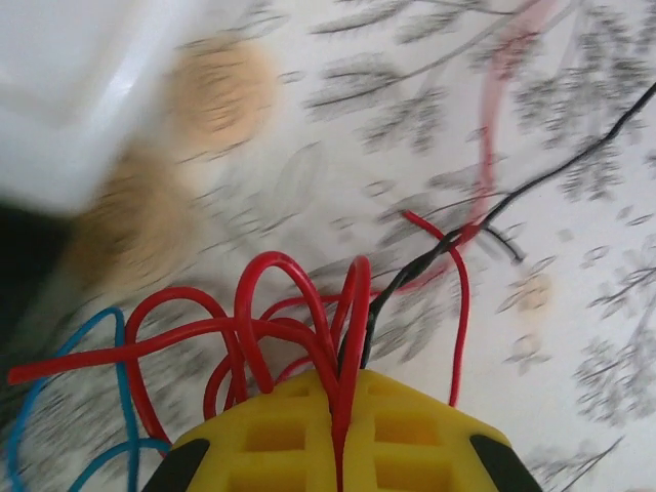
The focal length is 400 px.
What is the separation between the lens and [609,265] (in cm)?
10.5

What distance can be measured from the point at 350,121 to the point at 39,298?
3.79 inches

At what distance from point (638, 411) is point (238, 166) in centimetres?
12.5

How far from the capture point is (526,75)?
0.103 meters

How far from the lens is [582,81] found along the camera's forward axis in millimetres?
103

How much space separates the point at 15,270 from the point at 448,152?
12.0 cm

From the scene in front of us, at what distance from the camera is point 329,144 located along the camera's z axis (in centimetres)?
10.5

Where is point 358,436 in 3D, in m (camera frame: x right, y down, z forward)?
(0.004, 0.031, 0.065)

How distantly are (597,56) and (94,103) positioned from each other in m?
0.132

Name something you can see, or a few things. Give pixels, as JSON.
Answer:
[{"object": "cables", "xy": [298, 328]}]

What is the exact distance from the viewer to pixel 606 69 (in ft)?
0.338

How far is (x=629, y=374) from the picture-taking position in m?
0.106

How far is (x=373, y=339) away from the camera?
0.106 m

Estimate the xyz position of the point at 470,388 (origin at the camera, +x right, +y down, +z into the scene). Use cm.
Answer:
(3.7, 3.8, 10.7)

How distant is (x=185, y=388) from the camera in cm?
10.8
